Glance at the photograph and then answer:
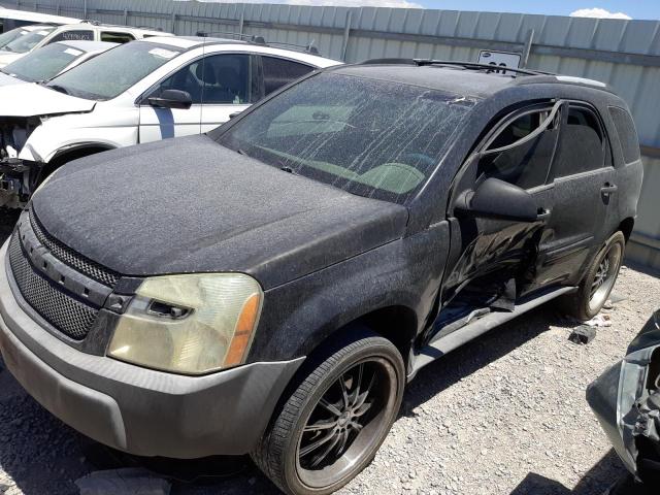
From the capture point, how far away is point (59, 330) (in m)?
2.27

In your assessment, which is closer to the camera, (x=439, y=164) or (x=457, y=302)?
(x=439, y=164)

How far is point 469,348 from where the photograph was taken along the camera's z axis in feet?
13.8

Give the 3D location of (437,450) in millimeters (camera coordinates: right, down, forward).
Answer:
(567, 1066, 3121)

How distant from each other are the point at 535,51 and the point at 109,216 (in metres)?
6.66

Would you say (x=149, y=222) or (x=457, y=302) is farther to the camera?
(x=457, y=302)

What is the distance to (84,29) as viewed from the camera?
32.0ft

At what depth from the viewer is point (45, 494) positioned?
2.52m

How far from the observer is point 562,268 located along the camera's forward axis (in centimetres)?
404

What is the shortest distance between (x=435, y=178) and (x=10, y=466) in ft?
7.69

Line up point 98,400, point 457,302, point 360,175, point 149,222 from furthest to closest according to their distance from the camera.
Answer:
point 457,302 > point 360,175 > point 149,222 > point 98,400

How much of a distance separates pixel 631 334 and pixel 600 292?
16.9 inches

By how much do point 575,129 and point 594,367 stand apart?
168 centimetres

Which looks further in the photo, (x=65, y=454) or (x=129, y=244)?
(x=65, y=454)

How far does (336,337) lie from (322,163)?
3.44 feet

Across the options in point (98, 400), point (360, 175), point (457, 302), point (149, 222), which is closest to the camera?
point (98, 400)

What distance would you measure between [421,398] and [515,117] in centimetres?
171

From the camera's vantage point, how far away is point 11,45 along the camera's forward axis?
1027 cm

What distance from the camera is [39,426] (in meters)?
2.90

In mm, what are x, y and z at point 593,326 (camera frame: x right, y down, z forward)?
(2183, 653, 4914)

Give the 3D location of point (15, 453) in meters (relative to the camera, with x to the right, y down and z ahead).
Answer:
(-1.44, 0.94, 2.72)

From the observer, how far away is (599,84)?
4301mm

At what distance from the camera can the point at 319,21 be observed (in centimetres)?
1085
